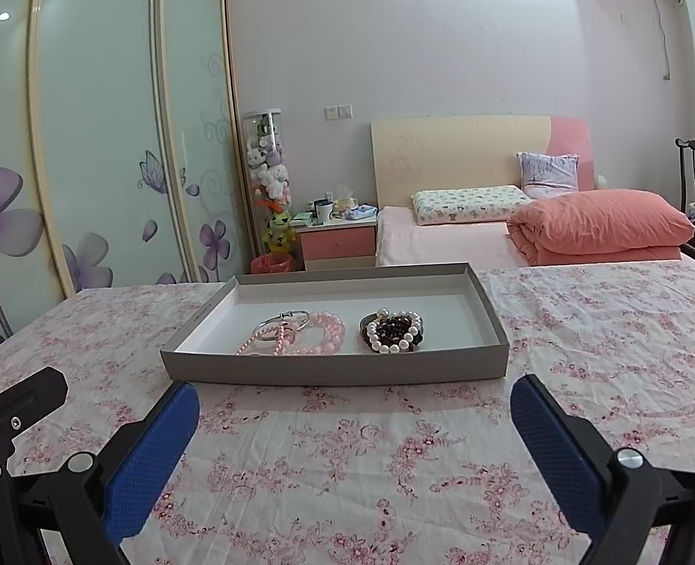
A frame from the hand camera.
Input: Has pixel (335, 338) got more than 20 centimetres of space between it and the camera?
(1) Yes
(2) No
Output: 1
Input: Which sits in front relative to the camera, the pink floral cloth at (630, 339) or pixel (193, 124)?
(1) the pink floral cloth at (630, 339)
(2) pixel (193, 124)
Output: 1
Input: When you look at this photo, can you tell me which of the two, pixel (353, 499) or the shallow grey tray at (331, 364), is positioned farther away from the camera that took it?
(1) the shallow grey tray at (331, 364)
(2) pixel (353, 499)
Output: 1
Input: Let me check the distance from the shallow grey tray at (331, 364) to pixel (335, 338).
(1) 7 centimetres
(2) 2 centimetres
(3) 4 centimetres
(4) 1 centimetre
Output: 1
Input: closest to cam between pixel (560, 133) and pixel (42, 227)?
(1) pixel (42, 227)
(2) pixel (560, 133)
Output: 1
